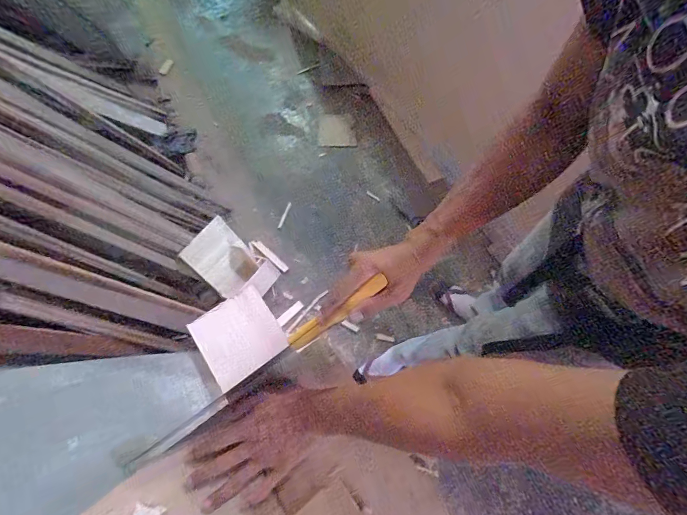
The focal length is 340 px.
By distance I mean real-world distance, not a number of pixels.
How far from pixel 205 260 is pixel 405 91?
35.97 inches

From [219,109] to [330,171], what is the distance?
0.652m

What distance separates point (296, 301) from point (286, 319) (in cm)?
8.1

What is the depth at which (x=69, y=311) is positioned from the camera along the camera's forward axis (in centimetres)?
87.9

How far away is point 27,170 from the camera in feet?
2.595

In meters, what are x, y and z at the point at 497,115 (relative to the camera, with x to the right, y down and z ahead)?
(0.508, -0.471, 1.129)

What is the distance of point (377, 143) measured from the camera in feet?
5.310

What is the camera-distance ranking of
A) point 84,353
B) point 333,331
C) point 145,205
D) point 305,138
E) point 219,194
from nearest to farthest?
point 84,353
point 145,205
point 333,331
point 219,194
point 305,138

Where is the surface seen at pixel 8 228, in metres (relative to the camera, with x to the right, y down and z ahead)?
(-0.752, -0.064, 0.766)

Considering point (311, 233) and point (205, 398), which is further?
point (311, 233)

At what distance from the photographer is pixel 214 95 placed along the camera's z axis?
164.7 cm

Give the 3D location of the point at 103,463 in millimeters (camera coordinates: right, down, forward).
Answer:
(-467, 401, 664)

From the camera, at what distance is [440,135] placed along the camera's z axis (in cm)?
121.6

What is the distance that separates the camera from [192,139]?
5.162ft

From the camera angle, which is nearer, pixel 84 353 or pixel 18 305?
pixel 18 305

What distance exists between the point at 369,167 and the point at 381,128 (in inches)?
7.90

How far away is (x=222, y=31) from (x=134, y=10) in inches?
19.58

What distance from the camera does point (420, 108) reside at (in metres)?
1.191

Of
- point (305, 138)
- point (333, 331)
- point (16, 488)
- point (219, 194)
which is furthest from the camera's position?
point (305, 138)

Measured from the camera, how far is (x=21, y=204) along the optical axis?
77.9 centimetres

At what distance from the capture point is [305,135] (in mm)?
1627

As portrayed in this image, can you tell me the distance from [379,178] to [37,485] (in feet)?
4.685

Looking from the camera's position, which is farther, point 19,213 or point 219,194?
point 219,194
